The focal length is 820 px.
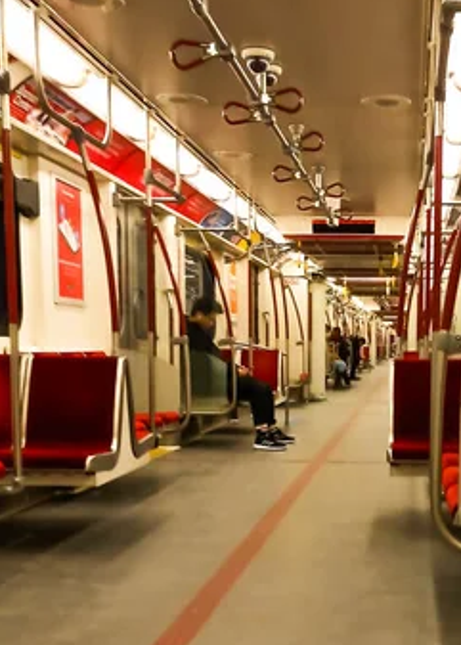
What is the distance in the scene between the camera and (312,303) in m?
14.6

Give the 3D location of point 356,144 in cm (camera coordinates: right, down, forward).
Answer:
(126, -174, 824)

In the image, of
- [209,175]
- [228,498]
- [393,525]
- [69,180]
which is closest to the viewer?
[393,525]

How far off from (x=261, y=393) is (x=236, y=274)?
16.1 ft

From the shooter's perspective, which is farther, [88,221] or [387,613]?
[88,221]

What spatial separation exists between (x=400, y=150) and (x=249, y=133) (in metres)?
1.58

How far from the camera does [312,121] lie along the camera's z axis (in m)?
7.56

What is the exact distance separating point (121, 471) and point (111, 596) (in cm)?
108

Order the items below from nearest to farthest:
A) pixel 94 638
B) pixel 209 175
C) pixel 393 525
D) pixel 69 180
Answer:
pixel 94 638
pixel 393 525
pixel 69 180
pixel 209 175

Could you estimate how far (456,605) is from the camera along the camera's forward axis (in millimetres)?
3162

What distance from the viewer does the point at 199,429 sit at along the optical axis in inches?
302

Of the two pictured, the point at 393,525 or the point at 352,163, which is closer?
the point at 393,525

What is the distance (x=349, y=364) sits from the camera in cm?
2027

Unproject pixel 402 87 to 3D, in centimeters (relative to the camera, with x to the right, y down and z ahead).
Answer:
(134, -180, 646)

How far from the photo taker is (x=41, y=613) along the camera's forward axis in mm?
3148

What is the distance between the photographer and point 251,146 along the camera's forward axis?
27.9ft

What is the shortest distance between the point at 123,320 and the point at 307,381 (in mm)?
6207

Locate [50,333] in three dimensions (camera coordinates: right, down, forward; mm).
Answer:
(-1374, 100, 6427)

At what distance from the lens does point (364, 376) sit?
2616cm

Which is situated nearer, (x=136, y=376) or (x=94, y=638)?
(x=94, y=638)

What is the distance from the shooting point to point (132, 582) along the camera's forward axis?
3.53 m

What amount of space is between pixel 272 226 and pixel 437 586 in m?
9.98

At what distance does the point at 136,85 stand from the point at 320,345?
886 centimetres
